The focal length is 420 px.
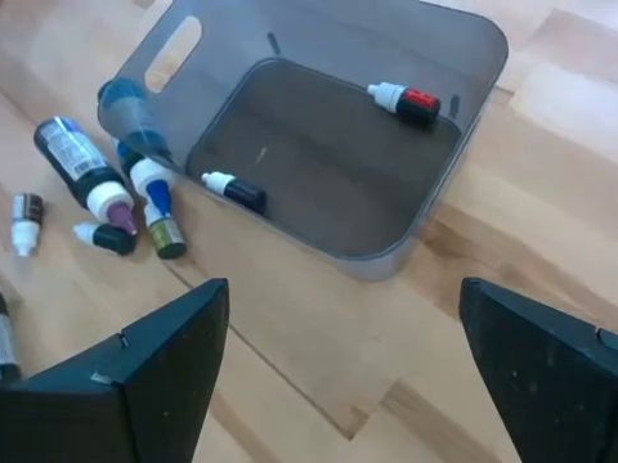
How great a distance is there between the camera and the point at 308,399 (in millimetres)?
241

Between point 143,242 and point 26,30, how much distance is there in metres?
0.29

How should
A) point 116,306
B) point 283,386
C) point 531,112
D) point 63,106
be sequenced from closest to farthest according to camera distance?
point 283,386, point 531,112, point 116,306, point 63,106

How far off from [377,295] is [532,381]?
17.0 centimetres

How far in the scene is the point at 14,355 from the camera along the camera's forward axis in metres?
0.28

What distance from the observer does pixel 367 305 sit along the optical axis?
9.86 inches

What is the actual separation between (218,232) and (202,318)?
0.692 feet

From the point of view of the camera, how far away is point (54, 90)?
1.242 ft

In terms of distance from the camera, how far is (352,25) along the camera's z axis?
312 mm

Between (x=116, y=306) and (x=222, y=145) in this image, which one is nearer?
(x=116, y=306)

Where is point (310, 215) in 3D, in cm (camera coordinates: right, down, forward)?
(0.1, -1.1, 27.6)

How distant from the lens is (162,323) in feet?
0.26

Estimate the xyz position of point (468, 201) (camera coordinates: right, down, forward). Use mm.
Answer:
(98, -19, 257)

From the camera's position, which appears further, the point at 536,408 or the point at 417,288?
the point at 417,288

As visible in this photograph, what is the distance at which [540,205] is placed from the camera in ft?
0.81

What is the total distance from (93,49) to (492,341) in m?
0.42

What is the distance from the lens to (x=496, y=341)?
0.09m
